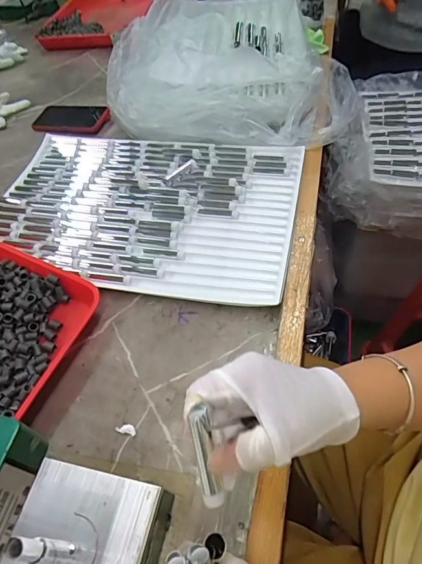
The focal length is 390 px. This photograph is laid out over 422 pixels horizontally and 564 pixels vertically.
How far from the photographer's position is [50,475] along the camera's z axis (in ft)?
1.191

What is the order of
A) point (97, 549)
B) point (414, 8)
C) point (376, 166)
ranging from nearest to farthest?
point (97, 549) < point (376, 166) < point (414, 8)

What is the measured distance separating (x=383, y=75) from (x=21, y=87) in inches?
35.52

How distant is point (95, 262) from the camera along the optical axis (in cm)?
54.8

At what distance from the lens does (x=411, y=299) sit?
2.713 feet

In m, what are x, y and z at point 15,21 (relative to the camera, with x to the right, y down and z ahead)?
(-0.637, -0.847, 1.244)

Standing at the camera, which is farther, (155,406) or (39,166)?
(39,166)

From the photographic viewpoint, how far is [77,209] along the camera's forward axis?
626 mm

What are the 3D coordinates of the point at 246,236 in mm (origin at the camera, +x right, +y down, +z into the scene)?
(51, -65, 548)

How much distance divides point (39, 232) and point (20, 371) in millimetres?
231

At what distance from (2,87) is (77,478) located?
1035 millimetres

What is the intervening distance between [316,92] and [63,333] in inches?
22.97

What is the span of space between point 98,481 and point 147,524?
5.9 cm

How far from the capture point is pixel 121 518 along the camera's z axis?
0.335 meters

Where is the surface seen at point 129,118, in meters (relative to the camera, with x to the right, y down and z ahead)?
(-0.155, -0.312, 0.733)

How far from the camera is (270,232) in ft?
1.795

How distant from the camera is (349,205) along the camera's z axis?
2.580 ft

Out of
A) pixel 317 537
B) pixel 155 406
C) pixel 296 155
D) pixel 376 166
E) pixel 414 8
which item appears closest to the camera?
pixel 155 406

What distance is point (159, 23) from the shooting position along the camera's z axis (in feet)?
2.770

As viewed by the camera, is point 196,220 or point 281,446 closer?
point 281,446

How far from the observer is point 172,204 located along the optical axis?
0.584m

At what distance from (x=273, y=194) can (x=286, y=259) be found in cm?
13.4

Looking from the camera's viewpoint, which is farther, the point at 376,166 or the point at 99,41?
the point at 99,41
